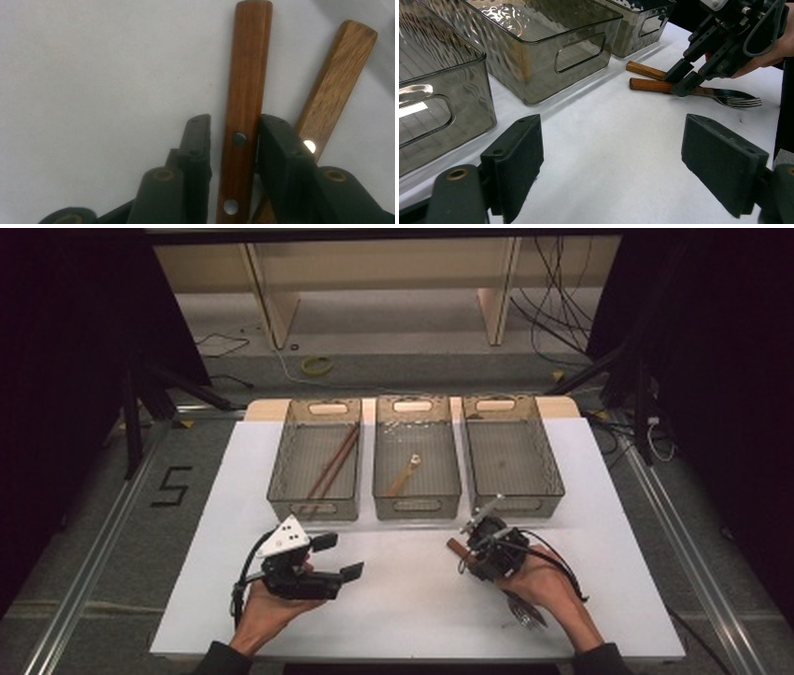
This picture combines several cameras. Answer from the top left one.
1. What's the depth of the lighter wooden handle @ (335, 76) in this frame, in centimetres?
10.4 centimetres
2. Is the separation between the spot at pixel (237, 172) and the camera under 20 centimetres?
yep
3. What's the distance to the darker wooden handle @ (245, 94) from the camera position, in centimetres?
10.5 centimetres
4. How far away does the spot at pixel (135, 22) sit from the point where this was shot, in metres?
0.122 metres
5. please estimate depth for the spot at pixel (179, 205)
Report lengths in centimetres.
5.5 centimetres
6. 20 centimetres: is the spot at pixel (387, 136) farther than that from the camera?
nope
